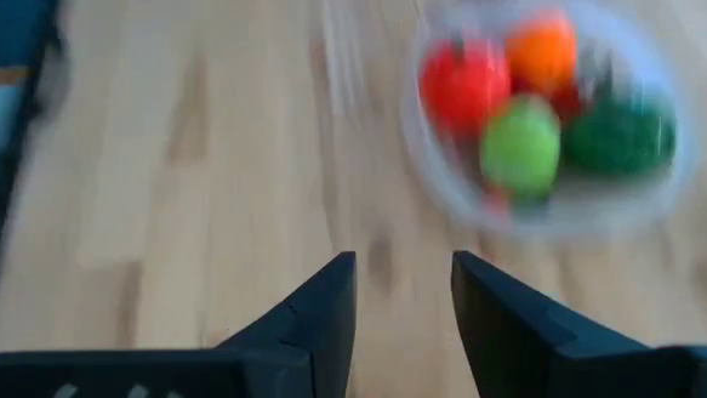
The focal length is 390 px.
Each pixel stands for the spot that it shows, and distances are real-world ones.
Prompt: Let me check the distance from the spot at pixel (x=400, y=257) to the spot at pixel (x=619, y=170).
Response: 160mm

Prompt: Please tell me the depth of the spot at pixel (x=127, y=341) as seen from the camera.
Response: 247mm

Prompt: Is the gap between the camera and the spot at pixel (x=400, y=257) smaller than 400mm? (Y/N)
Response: Y

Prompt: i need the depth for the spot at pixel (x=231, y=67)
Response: 333mm

